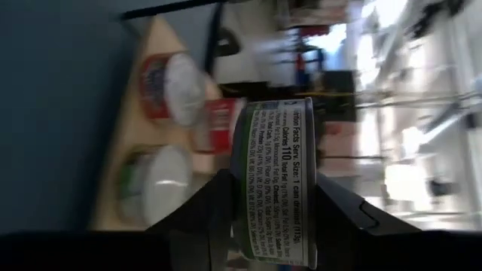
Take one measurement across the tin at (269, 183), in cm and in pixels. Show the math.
Physical span ≈ 2.9 cm
Endpoints: (239, 184), (316, 183)
Span in the image = √((316 − 239)² + (184 − 183)²) = 77 px
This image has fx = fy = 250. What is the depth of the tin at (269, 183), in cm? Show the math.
Distance = focal length × physical span ÷ span in the image = 250 × 2.9 ÷ 77 = 9.4 cm
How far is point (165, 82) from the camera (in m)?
0.233
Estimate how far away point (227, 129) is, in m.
0.317
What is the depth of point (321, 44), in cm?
357.0
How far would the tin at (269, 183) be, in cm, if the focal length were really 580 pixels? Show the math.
Distance = focal length × physical span ÷ span in the image = 580 × 2.9 ÷ 77 = 21.8 cm
